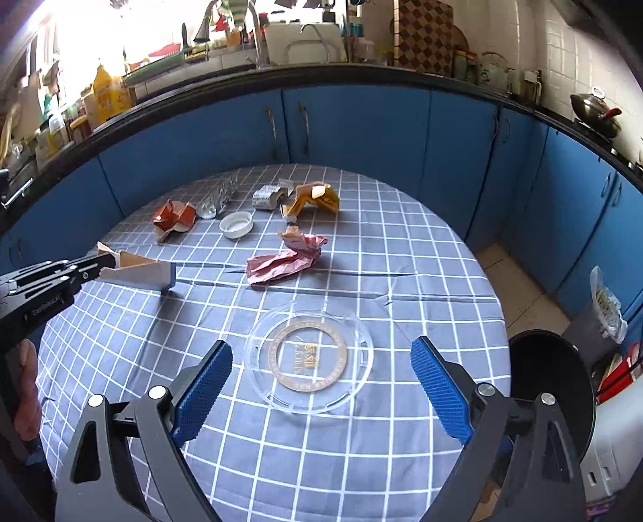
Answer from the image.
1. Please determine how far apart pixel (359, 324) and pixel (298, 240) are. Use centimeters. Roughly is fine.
Roughly 8 centimeters in a straight line.
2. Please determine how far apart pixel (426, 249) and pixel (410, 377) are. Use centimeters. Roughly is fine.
Roughly 14 centimeters in a straight line.
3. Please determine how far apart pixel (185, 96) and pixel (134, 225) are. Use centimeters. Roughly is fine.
Roughly 24 centimeters in a straight line.
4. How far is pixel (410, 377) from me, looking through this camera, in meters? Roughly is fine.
Around 0.15 meters.
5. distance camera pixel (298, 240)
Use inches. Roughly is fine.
The camera is 8 inches from pixel (298, 240).
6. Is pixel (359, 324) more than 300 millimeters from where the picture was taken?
No.
